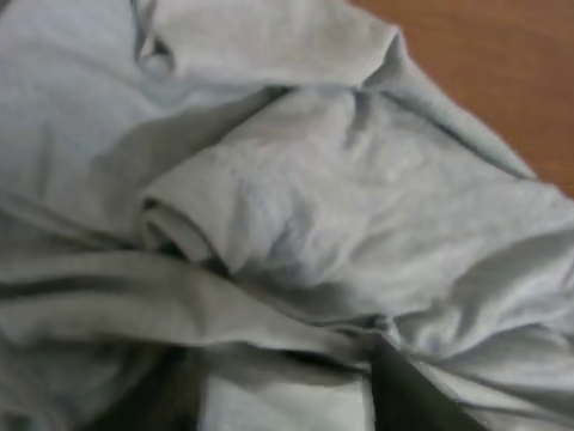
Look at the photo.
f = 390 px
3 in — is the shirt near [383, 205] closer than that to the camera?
no

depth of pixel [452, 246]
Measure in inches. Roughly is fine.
It's about 5 in away.

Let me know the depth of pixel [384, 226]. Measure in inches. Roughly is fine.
It's 5 in away.

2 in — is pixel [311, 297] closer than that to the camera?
no

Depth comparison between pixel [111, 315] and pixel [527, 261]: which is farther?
Pixel [527, 261] is more distant.

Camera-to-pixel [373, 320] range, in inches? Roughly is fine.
That's 5 in.

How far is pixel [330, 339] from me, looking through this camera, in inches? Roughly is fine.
About 4 in from the camera.

